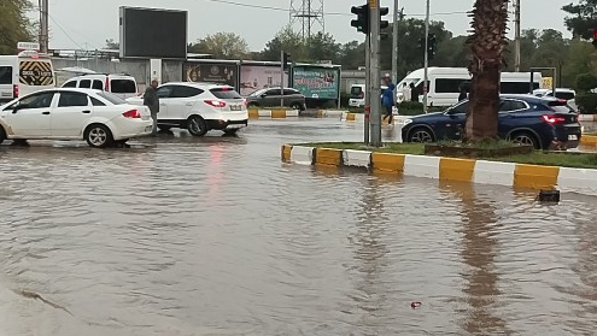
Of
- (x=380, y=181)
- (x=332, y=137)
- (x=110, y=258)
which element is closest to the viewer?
(x=110, y=258)

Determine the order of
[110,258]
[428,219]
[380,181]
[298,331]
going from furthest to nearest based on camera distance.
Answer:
1. [380,181]
2. [428,219]
3. [110,258]
4. [298,331]

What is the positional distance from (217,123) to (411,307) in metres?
19.6

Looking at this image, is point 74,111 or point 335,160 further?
point 74,111

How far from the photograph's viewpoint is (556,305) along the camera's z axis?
267 inches

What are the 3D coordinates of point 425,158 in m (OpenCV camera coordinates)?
(2.22, -0.17, 16.08)

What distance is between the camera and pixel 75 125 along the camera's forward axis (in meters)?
21.5

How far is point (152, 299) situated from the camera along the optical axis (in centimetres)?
715

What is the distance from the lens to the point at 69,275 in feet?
26.2

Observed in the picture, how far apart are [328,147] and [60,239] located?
32.5ft

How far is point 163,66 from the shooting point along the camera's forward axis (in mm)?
59951

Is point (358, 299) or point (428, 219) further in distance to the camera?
point (428, 219)

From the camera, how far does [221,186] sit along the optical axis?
1436 centimetres

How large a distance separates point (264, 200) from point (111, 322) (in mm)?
6306

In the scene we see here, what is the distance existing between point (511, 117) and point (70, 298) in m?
13.8

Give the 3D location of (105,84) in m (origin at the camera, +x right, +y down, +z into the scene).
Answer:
(-6.57, -2.85, 32.14)

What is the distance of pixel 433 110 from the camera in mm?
43679

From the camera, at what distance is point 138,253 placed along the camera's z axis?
8905 millimetres

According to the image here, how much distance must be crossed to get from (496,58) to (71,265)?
10.3 metres

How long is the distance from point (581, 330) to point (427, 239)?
11.7 feet

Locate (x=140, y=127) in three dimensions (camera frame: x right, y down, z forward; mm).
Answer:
(-3612, -945, 21534)

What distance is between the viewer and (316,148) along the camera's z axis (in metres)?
18.4

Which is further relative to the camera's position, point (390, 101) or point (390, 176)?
point (390, 101)
